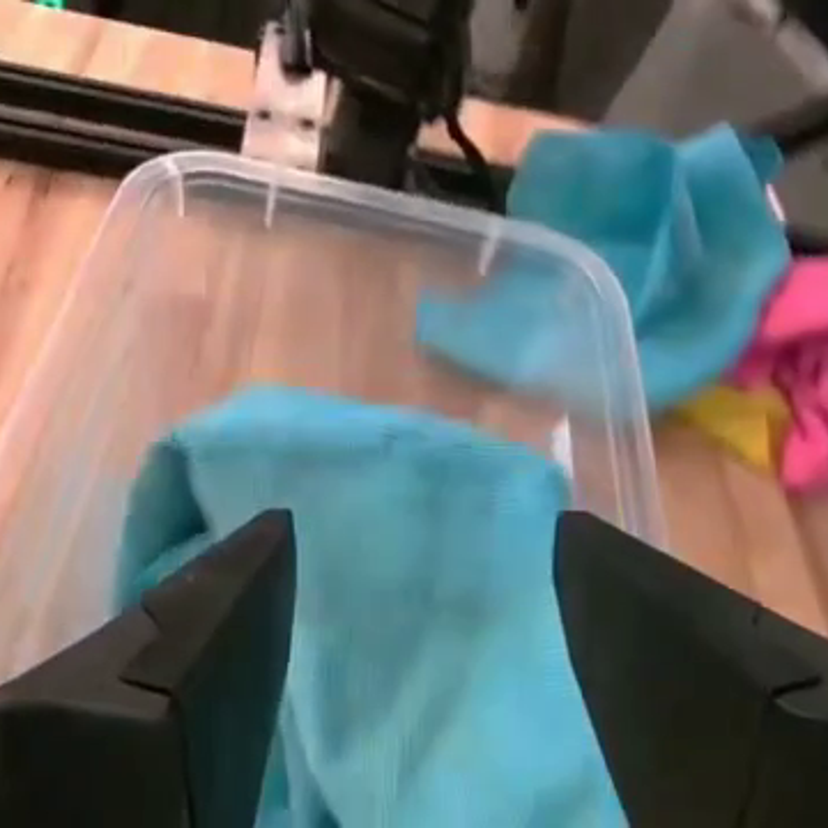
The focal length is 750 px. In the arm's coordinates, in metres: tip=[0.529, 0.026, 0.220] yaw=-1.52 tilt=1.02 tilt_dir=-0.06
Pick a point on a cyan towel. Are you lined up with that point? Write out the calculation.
Cyan towel: at (408, 573)
Going straight down, the gripper lands at: (327, 763)
Gap right in the picture ≈ 0.022 m
Gap up in the picture ≈ 0.051 m
Picture right, in the arm's axes = (cos(yaw), sin(yaw)) = (cos(-1.52), sin(-1.52)) = (0.051, -0.999)
Picture up, in the arm's axes = (-sin(yaw), cos(yaw)) = (0.999, 0.051)
Move = gap right × picture right + gap up × picture up = 0.022 × (0.051, -0.999) + 0.051 × (0.999, 0.051) = (0.052, -0.019) m
Goal = tip + move = (0.529, 0.026) + (0.052, -0.019) = (0.581, 0.007) m
Distance to move = √(0.052² + (-0.019)²) = 0.055 m
Lined up (within 0.02 m)? 0.055 ≥ 0.02, so no
